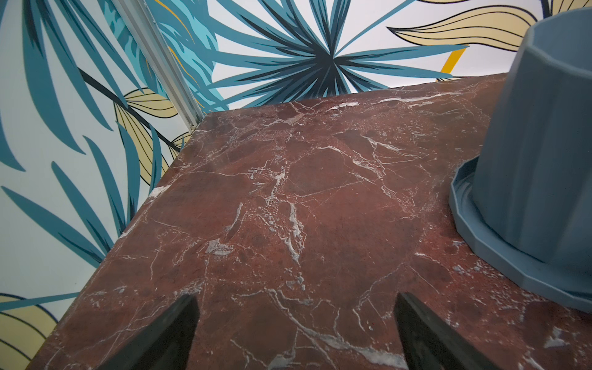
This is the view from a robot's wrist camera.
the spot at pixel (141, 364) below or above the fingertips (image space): Below.
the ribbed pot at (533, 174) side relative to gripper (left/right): Right.
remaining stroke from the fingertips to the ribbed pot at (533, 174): 0.048 m.
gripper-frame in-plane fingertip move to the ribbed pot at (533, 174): Right 0.139 m / up 0.038 m.
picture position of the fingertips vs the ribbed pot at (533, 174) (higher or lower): Lower.
